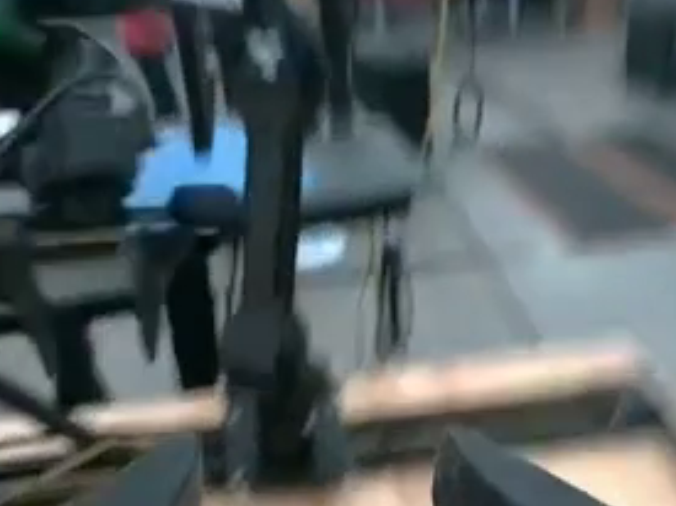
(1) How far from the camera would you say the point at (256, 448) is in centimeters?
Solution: 80.6 cm
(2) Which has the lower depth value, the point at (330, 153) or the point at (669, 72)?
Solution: The point at (330, 153)
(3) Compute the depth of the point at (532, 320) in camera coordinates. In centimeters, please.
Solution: 292.1 cm
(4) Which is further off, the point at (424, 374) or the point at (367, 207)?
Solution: The point at (367, 207)
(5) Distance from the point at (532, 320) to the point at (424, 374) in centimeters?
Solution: 206.7 cm
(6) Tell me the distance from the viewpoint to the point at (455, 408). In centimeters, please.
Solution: 86.4 cm
